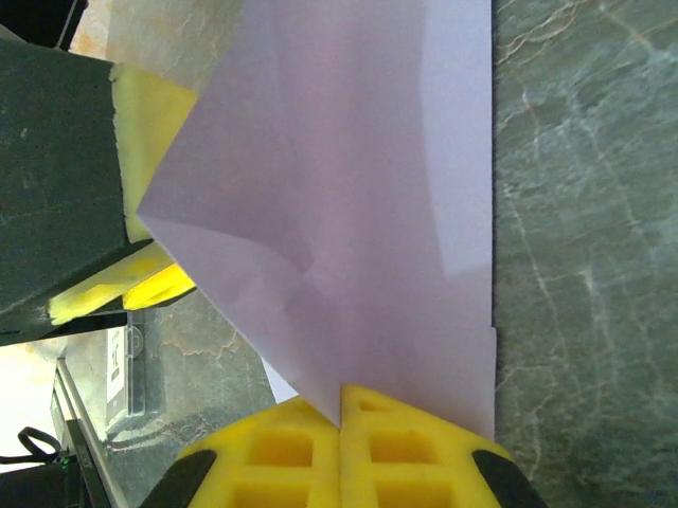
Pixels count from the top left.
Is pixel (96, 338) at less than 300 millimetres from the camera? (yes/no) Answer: No
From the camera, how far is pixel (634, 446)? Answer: 60 millimetres
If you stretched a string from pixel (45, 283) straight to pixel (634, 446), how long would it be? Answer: 101 millimetres
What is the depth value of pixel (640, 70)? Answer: 65 millimetres
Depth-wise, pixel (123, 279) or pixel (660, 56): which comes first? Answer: Pixel (660, 56)
